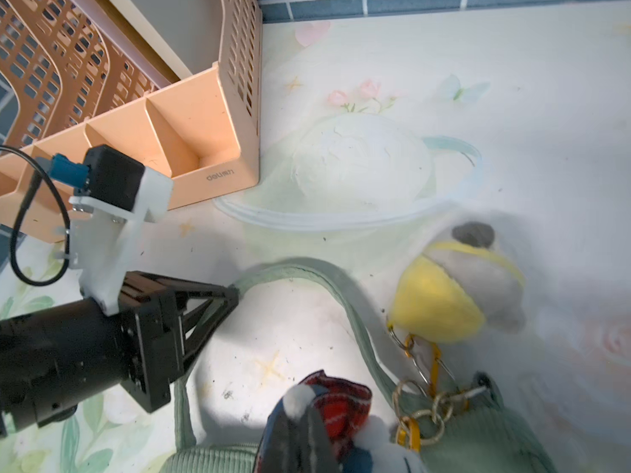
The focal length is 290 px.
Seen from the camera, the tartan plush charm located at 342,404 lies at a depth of 9 centimeters.
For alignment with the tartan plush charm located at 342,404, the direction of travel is right.
